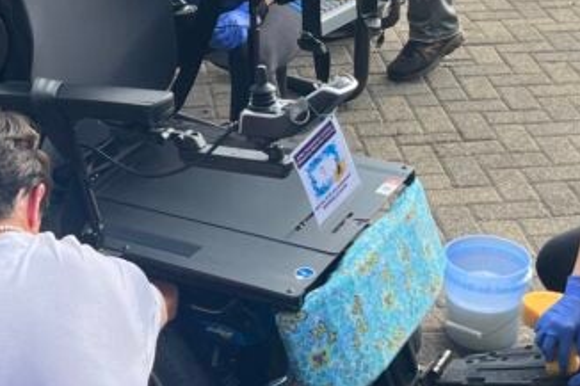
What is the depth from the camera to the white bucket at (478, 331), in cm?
349.0
